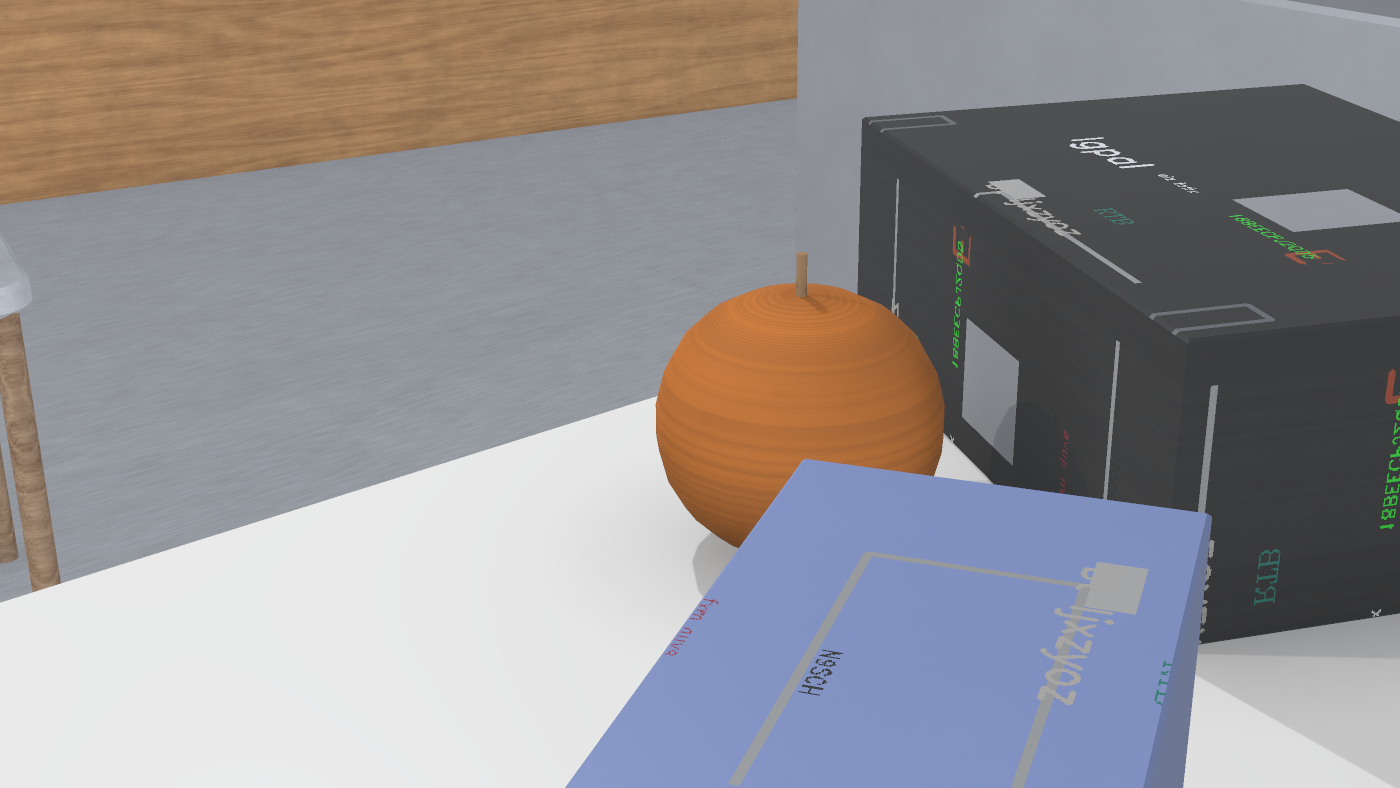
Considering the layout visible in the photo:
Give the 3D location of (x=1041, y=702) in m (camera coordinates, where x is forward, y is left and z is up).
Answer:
(0.248, -0.045, -0.041)

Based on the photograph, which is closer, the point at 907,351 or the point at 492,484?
the point at 907,351

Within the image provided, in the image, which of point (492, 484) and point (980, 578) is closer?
point (980, 578)

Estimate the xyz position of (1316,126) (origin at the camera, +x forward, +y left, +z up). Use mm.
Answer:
(538, -177, 77)

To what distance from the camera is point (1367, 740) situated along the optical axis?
14.79 inches

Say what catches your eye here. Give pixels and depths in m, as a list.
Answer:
- box [1167,321]: 0.390 m

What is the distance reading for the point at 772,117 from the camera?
4.201m

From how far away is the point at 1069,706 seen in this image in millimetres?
247

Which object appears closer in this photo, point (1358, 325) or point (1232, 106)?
point (1358, 325)

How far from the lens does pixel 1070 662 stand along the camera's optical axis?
0.258m

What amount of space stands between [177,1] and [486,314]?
1109 millimetres

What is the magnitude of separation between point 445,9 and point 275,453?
163.4 cm

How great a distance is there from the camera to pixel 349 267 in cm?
324.6

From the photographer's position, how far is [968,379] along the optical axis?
0.495m

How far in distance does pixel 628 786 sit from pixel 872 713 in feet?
0.116

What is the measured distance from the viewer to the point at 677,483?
1.431 ft

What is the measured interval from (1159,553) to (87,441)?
244.9 centimetres

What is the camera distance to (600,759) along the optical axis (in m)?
0.237
